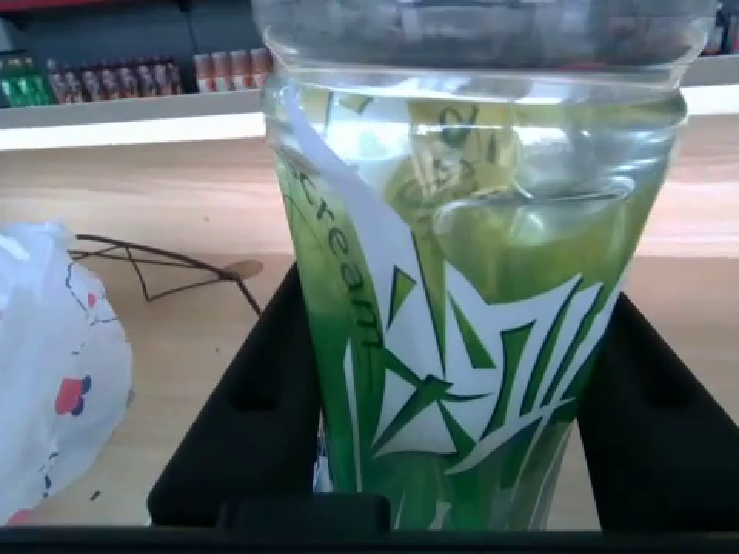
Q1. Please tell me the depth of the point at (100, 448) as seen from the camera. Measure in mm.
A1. 361 mm.

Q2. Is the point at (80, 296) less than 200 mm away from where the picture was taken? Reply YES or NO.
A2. NO.

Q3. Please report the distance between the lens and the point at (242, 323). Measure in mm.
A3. 477 mm.

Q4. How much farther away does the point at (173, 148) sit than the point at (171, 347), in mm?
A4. 109 mm.

